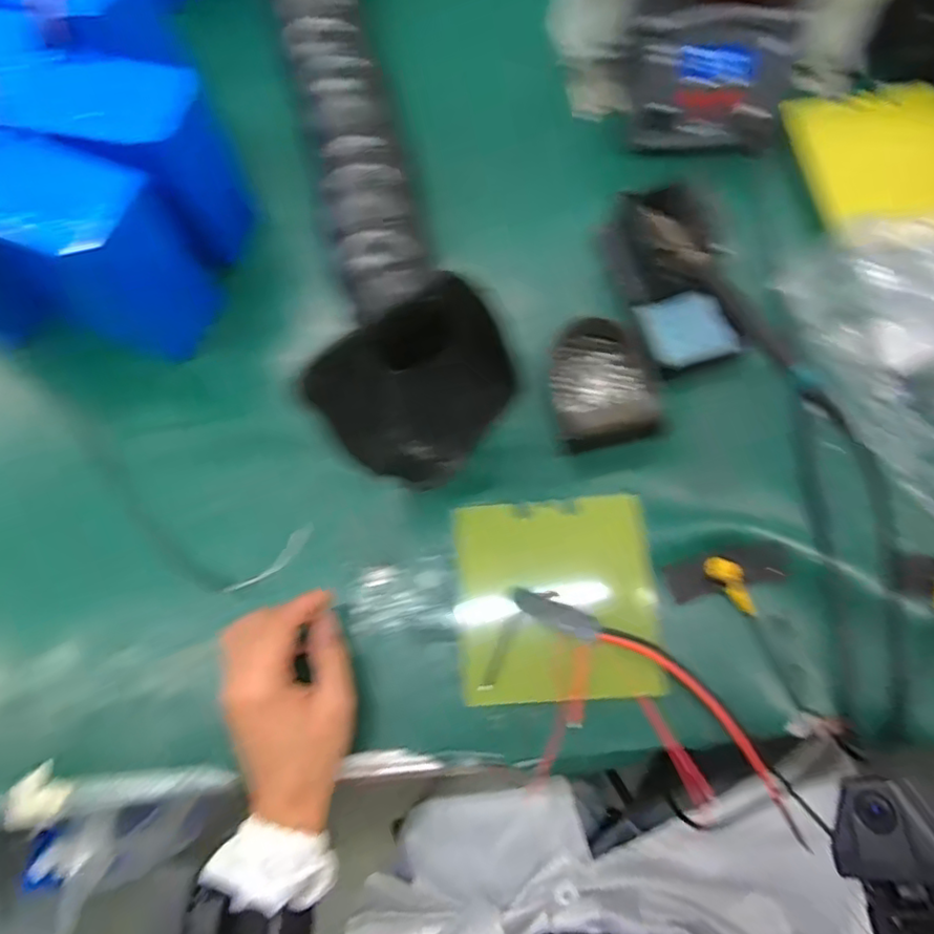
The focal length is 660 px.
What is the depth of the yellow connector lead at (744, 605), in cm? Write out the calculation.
Endpoints: (717, 555), (852, 759)
Real size ≈ 16.3 cm
Size in the image = sqrt((852 - 717)^2 + (759 - 555)^2) = 245 px
Depth = focal length * real size / size in the image = 660 * 16.3 / 245 = 43.9 cm
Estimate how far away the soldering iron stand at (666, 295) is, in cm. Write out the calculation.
Endpoints: (643, 191), (691, 369)
Real size ≈ 14.4 cm
Size in the image = sqrt((691 - 643)^2 + (369 - 191)^2) = 184 px
Depth = focal length * real size / size in the image = 660 * 14.4 / 184 = 51.7 cm
